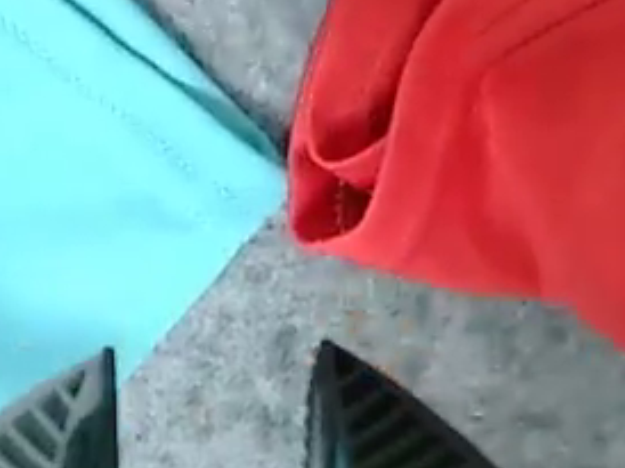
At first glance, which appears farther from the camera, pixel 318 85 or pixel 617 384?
pixel 617 384

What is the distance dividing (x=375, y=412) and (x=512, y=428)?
0.392 ft

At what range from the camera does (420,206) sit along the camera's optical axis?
7.30 inches

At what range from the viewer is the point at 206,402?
0.217 metres

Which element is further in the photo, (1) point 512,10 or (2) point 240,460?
(2) point 240,460

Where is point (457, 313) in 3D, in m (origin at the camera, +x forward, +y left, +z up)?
(0.216, -0.030, -0.016)

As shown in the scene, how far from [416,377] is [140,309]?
62mm

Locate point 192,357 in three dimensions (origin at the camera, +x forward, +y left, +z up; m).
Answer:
(0.212, 0.025, -0.026)

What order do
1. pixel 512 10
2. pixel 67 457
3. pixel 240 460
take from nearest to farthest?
1. pixel 67 457
2. pixel 512 10
3. pixel 240 460

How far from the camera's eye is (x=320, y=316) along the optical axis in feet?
0.694

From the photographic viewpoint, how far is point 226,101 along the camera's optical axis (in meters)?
0.189

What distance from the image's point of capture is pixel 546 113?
0.603 ft

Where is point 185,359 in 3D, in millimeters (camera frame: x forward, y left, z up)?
(212, 26, -26)

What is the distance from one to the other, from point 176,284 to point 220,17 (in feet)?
0.167

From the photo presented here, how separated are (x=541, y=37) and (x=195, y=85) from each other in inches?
2.41

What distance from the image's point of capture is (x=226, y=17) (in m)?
0.185

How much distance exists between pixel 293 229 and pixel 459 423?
0.067m

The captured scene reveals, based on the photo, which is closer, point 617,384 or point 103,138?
point 103,138

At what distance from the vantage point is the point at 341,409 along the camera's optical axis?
120mm

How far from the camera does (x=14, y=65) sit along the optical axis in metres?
0.177

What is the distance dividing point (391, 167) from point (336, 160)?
0.011 metres

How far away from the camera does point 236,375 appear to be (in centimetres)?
21.5

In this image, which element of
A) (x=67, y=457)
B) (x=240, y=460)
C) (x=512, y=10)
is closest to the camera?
(x=67, y=457)
